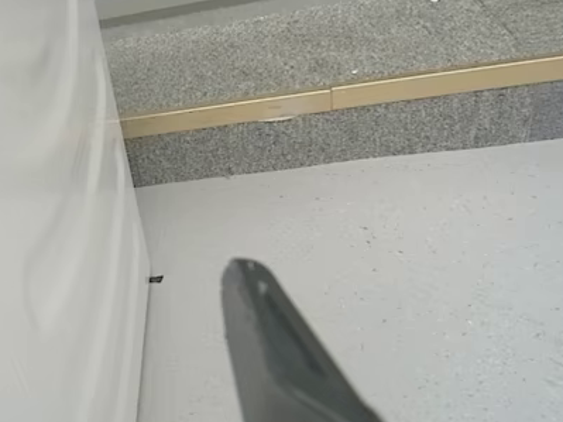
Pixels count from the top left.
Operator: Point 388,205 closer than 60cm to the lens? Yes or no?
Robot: No
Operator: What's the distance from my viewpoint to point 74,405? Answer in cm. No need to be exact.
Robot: 42cm
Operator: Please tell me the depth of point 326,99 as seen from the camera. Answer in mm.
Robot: 916mm
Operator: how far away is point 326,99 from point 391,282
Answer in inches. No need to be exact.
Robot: 10in
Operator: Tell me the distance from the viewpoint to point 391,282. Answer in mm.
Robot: 787mm
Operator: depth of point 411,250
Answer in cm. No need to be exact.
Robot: 83cm
